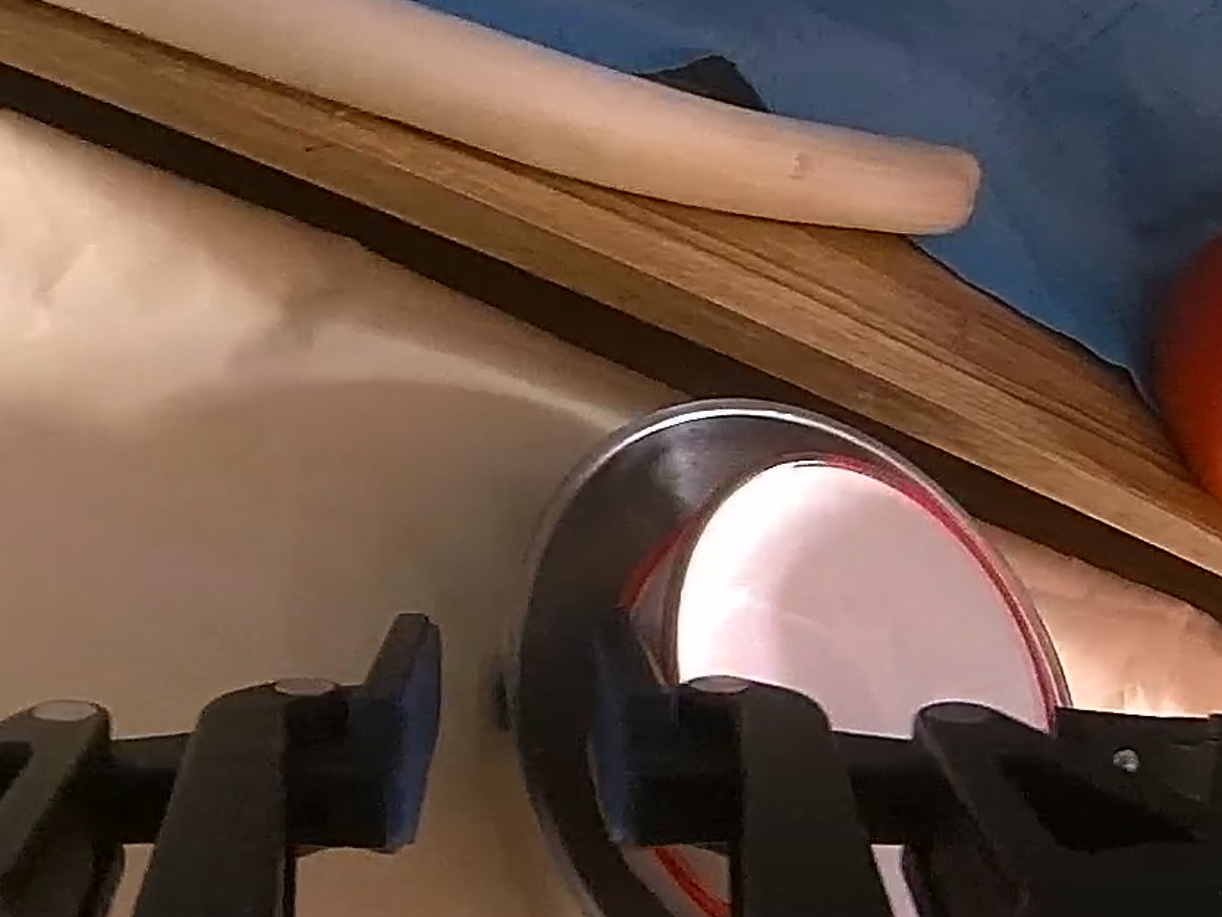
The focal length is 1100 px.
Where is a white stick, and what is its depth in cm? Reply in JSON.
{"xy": [263, 15], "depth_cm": 16.8}
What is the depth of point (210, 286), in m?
0.219
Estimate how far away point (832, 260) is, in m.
0.218
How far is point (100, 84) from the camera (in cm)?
17.8
